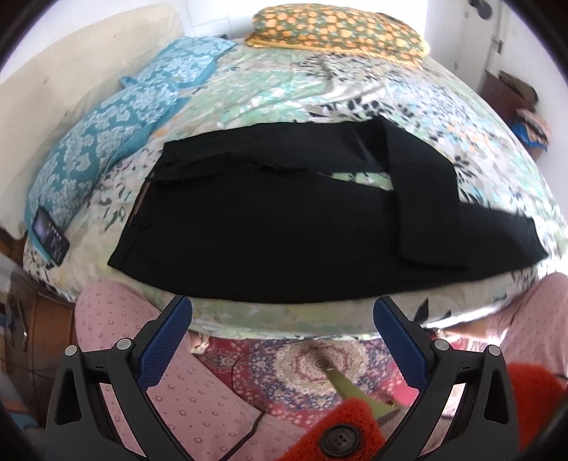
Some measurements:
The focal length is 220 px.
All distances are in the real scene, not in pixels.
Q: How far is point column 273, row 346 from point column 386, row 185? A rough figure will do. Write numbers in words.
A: Five hundred sixty millimetres
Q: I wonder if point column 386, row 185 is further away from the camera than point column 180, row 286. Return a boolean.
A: True
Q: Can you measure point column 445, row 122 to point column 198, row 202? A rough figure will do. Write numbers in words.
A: Seven hundred twenty-three millimetres
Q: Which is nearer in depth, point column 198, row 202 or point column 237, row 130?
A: Point column 198, row 202
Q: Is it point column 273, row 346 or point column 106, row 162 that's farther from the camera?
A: Point column 273, row 346
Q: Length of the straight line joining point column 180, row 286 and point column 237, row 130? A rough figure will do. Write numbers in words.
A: Three hundred seventy-six millimetres
